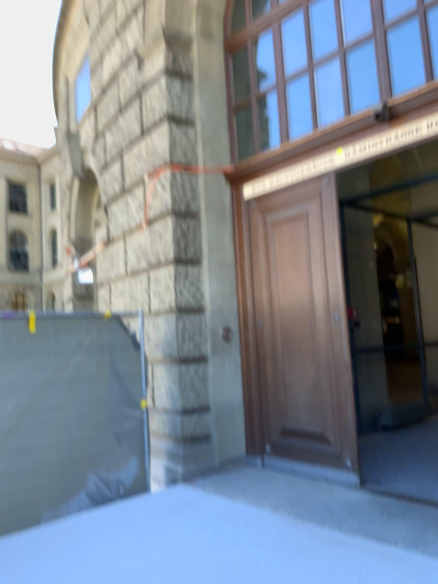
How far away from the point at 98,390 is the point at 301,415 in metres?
1.97

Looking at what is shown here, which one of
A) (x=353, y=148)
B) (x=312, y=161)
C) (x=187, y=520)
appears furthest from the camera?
(x=312, y=161)

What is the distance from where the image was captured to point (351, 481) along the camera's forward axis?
4.32m

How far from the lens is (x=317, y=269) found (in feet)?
15.3

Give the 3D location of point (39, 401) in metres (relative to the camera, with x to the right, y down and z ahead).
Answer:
(-1.60, 0.98, 4.36)

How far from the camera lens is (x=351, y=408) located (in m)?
4.43

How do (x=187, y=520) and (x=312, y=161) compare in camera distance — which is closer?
(x=187, y=520)

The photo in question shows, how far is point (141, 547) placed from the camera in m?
3.30

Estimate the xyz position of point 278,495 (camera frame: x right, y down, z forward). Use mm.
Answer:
(494, 1733, 4180)

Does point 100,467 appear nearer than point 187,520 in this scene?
No

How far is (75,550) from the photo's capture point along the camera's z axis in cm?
337

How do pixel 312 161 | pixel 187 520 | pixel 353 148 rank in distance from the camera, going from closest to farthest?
pixel 187 520, pixel 353 148, pixel 312 161

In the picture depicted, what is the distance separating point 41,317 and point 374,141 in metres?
3.24

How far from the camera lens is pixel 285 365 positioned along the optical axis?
4.91 meters

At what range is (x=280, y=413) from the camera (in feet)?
16.2

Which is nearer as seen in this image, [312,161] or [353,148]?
[353,148]

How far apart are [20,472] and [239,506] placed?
1.92 meters

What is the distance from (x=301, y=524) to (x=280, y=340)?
6.11 feet

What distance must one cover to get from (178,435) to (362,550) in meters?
2.30

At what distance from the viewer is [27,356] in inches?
168

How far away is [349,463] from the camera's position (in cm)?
435

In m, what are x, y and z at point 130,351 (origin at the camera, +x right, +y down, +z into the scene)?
(-0.89, 0.61, 4.91)

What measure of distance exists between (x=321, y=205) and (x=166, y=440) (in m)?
2.77
